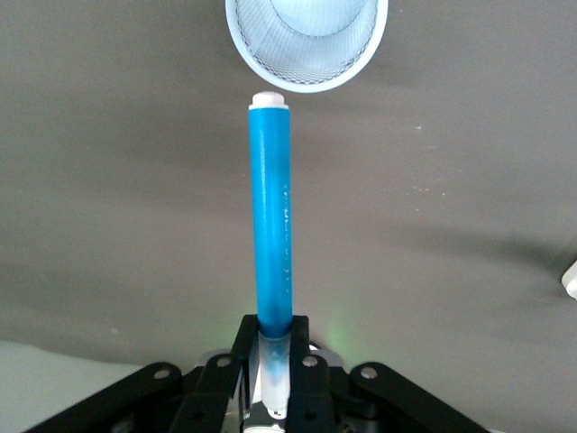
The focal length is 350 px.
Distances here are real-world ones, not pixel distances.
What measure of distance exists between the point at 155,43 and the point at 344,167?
0.217 metres

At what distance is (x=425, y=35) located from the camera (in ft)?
0.914

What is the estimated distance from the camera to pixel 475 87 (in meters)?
0.299

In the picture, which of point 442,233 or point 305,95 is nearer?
point 305,95

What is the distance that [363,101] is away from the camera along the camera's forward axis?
322mm

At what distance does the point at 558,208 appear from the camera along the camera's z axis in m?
0.367

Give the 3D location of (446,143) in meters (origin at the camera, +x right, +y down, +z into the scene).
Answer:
(0.151, -0.072, 0.338)

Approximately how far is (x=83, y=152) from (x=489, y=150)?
0.447m

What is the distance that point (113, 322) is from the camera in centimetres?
69.5

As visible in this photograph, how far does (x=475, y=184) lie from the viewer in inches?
14.26

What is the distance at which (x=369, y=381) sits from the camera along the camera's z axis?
0.105 meters

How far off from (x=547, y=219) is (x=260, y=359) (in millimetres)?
374

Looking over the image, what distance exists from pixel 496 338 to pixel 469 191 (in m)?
0.303

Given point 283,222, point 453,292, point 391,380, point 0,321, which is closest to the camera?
point 391,380

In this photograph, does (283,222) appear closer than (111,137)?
Yes

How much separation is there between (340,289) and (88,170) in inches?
14.66

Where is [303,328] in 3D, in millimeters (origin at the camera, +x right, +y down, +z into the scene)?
(5, 46, 146)

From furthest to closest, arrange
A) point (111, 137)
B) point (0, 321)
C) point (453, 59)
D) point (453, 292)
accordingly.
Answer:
point (0, 321), point (453, 292), point (111, 137), point (453, 59)

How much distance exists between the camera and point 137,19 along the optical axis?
30.3 centimetres

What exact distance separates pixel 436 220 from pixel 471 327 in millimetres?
232

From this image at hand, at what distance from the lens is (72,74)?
34.7 centimetres

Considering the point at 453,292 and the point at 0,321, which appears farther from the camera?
the point at 0,321

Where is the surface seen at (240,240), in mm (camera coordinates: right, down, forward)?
(-69, 31, 475)
